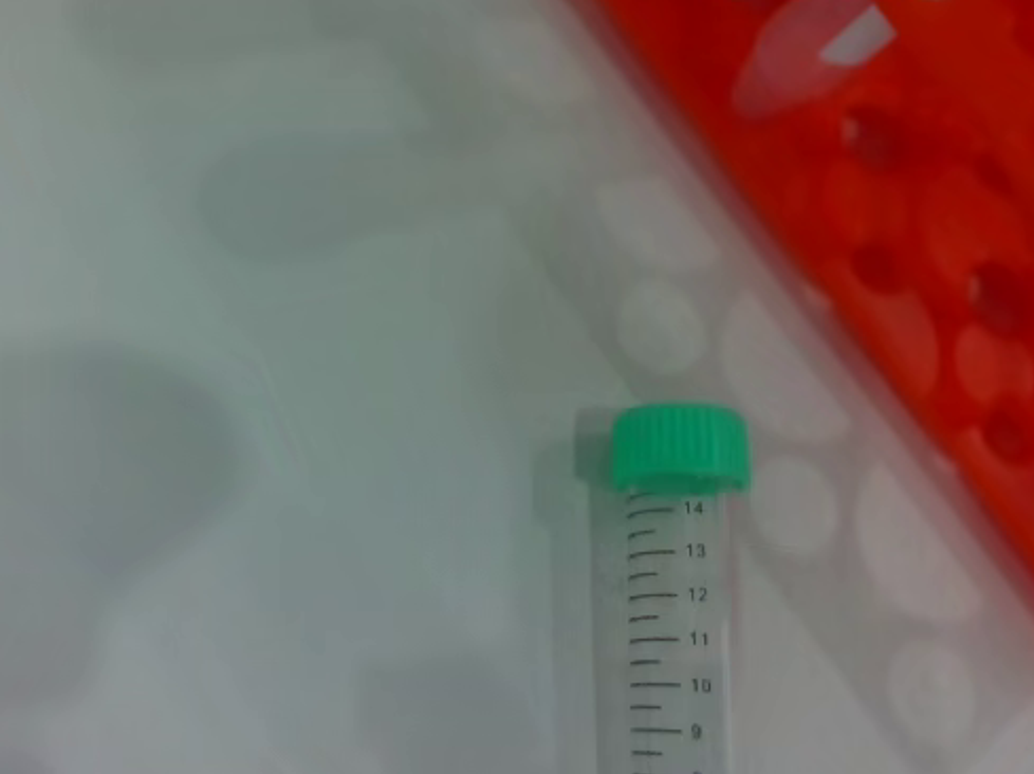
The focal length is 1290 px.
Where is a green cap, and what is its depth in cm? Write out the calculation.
Pixel: (673, 449)
Edge pixels: (614, 449), (749, 449)
Apparent size = 749 - 614 = 135 px
True size ≈ 2.0 cm
Depth = focal length * true size / apparent size = 1290 * 2.0 / 135 = 19.1 cm
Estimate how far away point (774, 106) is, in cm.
21.6
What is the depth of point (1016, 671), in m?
0.214
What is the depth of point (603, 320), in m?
0.212
